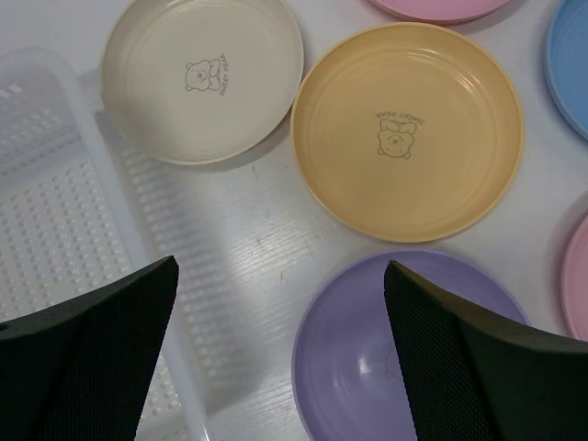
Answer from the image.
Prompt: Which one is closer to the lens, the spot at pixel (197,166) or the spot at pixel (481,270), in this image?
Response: The spot at pixel (481,270) sits closer.

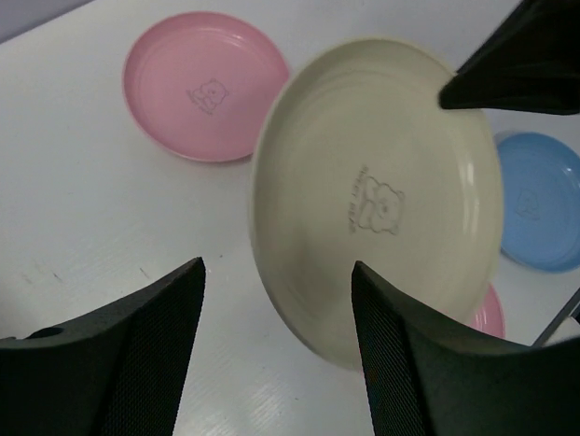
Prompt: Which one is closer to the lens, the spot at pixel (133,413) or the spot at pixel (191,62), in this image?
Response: The spot at pixel (133,413) sits closer.

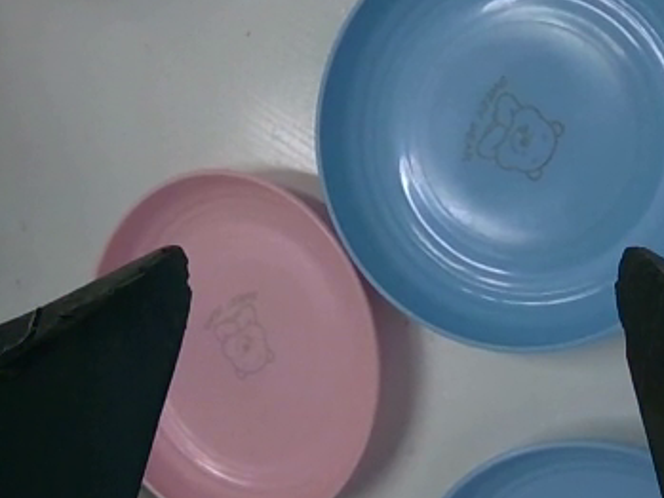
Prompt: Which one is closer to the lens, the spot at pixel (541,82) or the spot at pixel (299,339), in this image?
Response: The spot at pixel (541,82) sits closer.

